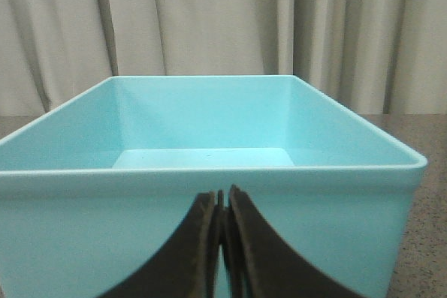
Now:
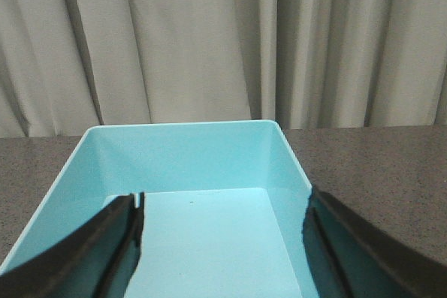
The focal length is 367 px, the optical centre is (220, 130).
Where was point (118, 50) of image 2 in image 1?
[141, 27]
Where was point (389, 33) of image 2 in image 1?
[405, 21]
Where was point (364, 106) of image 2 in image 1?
[382, 95]
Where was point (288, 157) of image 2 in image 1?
[308, 92]
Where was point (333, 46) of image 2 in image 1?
[349, 33]
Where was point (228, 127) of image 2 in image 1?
[247, 81]
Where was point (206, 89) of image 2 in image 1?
[224, 71]
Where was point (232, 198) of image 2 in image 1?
[250, 155]
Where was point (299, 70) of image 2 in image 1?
[316, 54]
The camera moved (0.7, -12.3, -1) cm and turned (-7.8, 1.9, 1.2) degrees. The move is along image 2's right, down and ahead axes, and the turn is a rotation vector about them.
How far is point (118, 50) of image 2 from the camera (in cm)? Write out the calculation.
Same point in image 1: (141, 27)
Lens distortion: small
Without the rotation = (141, 27) rotated by (7.8, -1.9, -1.2) degrees = (121, -29)
Shift in y = -29 − 50 = -79 px
Pixels from centre = -29 − 130 = -159 px
Depth = (focal length × move down − pixels from centre × move ahead) ÷ shift = (367 × (-12.3) − (-159) × (-1)) ÷ (-79) = (-4514.1 − 159) ÷ (-79) = -4673.1 ÷ (-79) = 59.2 cm
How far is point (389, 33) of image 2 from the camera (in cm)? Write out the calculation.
Same point in image 1: (405, 21)
Lens distortion: small
Without the rotation = (405, 21) rotated by (7.8, -1.9, -1.2) degrees = (396, -38)
Shift in y = -38 − 33 = -71 px
Pixels from centre = -38 − 130 = -168 px
Depth = (focal length × move down − pixels from centre × move ahead) ÷ shift = (367 × (-12.3) − (-168) × (-1)) ÷ (-71) = (-4514.1 − 168) ÷ (-71) = -4682.1 ÷ (-71) = 65.9 cm
